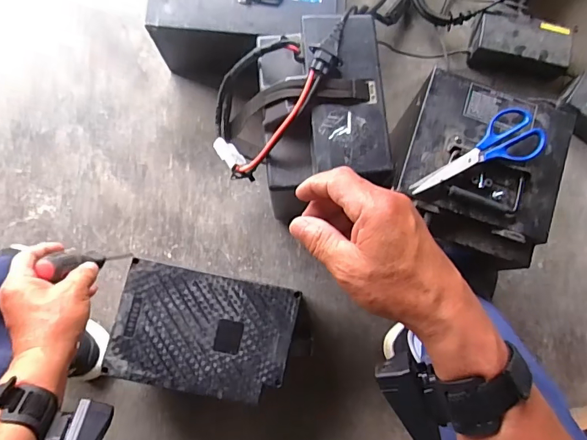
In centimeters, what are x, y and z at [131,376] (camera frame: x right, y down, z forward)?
(-23.3, 22.7, 63.9)

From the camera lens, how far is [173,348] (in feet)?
2.12

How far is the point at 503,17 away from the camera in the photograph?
80.3cm

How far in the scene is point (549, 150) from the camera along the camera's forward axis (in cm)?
49.1

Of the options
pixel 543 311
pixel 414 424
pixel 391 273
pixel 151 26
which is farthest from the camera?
pixel 543 311

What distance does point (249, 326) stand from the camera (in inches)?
25.59

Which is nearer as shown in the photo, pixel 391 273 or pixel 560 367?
pixel 391 273

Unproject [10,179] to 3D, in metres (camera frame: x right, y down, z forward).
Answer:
(-0.518, -0.076, 0.830)

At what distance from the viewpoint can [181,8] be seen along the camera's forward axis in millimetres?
719

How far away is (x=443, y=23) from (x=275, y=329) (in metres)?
0.68

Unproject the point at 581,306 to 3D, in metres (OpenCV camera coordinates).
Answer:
(0.557, 0.167, 0.782)

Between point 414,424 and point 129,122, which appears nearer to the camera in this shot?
point 414,424

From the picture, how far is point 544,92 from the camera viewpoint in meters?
0.87

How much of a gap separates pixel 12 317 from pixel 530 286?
82.0 centimetres

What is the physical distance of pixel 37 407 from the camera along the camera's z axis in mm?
373

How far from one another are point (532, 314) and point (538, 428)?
2.028ft

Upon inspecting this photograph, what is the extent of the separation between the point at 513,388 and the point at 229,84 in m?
0.55

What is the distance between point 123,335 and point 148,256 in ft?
0.64

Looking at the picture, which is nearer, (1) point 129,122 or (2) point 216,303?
(2) point 216,303

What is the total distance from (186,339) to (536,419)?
498 millimetres

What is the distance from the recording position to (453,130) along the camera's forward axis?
1.621 ft

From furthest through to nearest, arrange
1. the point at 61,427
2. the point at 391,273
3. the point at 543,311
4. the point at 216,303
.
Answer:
the point at 543,311 > the point at 216,303 > the point at 61,427 > the point at 391,273

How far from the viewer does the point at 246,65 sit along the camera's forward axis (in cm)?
60.4
